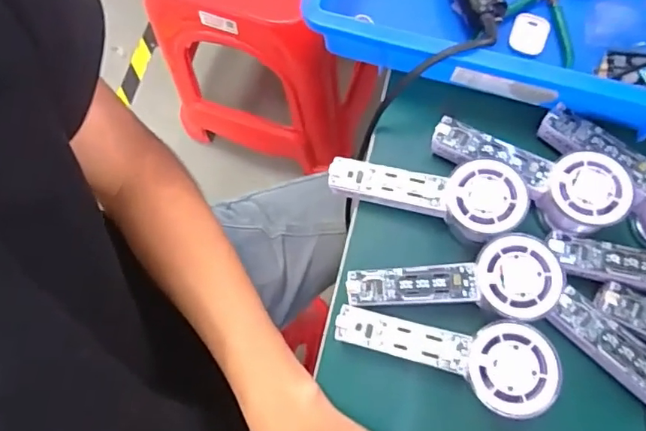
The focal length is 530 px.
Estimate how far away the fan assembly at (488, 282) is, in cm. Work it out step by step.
Edge pixels: (347, 272), (562, 293)
Real span ≈ 15.7 cm
Span in pixels = sqrt((562 - 347)^2 + (293 - 272)^2) = 216 px
Depth = focal length * real span / span in pixels = 530 * 15.7 / 216 = 38.5 cm
